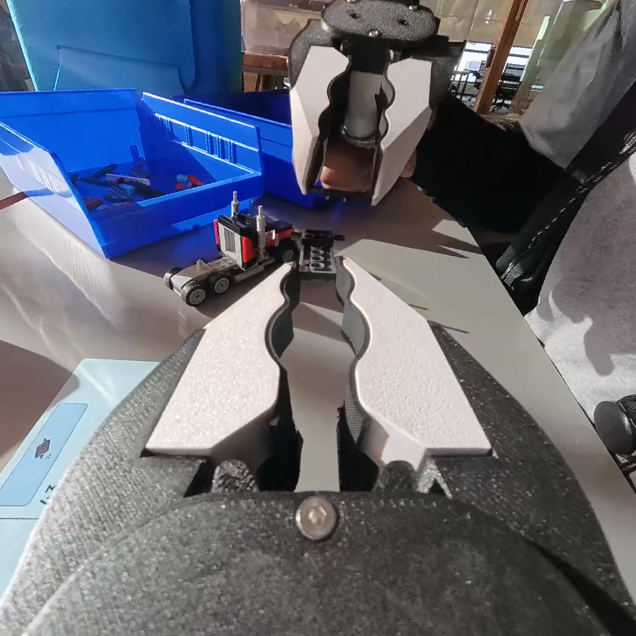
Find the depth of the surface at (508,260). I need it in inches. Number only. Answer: 13.6
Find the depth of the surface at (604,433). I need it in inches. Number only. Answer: 8.5
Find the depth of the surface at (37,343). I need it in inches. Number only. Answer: 9.1
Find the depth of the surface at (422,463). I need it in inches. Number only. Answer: 2.6
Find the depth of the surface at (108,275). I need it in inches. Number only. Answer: 11.7
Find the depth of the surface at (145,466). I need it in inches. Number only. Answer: 2.5
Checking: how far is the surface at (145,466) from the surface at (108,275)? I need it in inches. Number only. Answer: 11.5
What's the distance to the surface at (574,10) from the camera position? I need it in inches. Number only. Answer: 174.8
